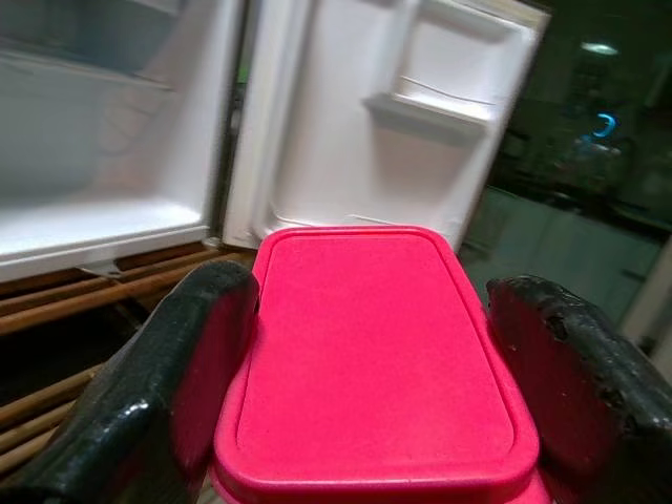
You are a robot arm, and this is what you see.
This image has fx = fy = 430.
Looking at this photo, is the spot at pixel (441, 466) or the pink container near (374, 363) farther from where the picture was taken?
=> My answer is the pink container near (374, 363).
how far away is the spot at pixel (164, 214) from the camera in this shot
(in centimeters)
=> Approximately 70.7 cm.
